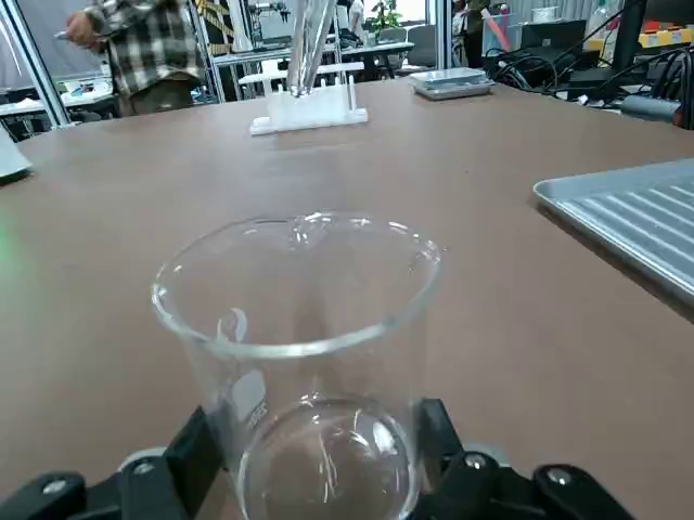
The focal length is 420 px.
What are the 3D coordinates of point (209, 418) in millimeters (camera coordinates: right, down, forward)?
(-43, 49, 129)

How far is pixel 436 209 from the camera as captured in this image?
0.390m

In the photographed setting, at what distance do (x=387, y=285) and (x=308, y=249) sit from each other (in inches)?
1.34

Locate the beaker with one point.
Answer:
(310, 402)

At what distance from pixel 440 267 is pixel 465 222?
60 millimetres

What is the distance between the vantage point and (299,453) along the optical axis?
153 mm

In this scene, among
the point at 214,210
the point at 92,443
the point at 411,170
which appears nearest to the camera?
the point at 92,443

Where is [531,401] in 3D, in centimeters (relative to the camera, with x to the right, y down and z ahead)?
(8.3, 6.3, 18.8)

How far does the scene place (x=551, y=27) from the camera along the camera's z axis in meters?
1.061

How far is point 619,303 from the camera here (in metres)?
0.241

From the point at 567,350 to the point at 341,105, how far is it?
67.0cm

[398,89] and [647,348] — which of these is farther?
[398,89]

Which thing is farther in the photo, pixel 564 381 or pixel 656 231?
pixel 656 231

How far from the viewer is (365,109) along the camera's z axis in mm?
895

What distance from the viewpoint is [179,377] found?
0.228 metres

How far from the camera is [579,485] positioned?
9.2 centimetres

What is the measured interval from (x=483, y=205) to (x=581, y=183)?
87 mm

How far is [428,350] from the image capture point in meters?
0.226
